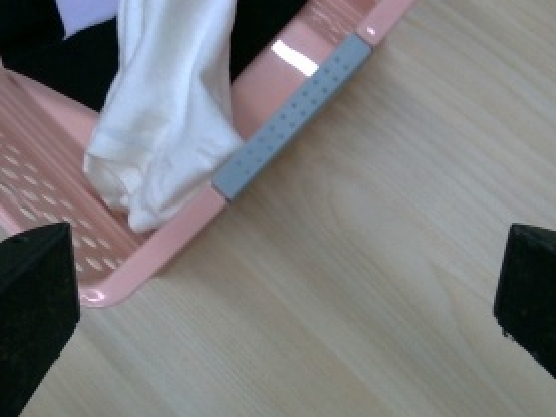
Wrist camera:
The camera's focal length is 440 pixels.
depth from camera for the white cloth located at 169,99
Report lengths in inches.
The camera is separated from the white cloth located at 169,99 by 8.7 inches.
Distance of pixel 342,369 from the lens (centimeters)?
The depth of pixel 342,369 is 22.6 centimeters.
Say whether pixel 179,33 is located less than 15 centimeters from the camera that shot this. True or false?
false
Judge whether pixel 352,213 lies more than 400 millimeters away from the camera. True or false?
false
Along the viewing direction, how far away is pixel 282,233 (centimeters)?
Seen from the camera, pixel 282,233 lies at a depth of 23.7 centimeters.
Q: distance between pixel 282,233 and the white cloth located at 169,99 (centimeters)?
A straight line from pixel 282,233 to the white cloth located at 169,99 would be 9.2 centimeters long.
